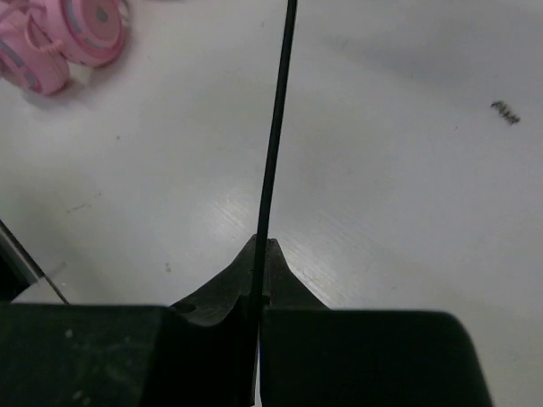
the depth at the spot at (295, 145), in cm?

34.3

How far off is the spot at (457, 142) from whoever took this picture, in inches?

12.3

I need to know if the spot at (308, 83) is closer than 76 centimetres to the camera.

yes

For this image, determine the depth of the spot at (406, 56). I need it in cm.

36.2

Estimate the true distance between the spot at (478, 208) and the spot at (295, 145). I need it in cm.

17.0

